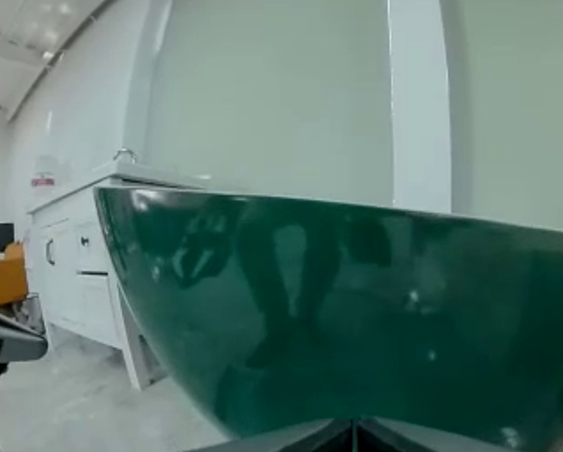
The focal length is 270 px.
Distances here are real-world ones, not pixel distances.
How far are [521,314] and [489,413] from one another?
17.4cm

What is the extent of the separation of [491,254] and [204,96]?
1.71 metres

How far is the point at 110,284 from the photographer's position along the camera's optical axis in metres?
0.92

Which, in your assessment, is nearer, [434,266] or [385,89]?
[434,266]

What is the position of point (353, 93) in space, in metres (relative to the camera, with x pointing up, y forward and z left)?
(0.624, 1.182, -0.300)

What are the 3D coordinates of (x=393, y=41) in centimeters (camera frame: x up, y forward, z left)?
(77.6, 96.0, -40.3)

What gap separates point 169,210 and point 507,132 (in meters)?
1.20

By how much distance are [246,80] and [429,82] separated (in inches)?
37.43

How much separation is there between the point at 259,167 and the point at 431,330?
1230 mm

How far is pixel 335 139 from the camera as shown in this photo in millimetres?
1213

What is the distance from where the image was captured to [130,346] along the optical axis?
2.920ft

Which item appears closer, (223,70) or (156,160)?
(223,70)

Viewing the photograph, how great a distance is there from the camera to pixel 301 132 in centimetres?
129.3

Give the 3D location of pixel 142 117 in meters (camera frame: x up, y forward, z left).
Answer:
(0.747, 1.817, 0.955)

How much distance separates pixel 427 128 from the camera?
2.892 ft

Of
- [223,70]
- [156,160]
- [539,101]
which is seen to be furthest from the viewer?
[156,160]

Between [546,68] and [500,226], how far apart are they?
1.21m

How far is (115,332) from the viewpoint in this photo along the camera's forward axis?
3.062 ft

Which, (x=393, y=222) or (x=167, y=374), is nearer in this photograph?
(x=393, y=222)

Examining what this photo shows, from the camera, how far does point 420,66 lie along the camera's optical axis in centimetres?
90.4

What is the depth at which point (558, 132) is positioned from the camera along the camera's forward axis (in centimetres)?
72.8

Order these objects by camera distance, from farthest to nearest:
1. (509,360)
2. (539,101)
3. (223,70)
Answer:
1. (223,70)
2. (539,101)
3. (509,360)

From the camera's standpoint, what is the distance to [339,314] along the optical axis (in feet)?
1.06
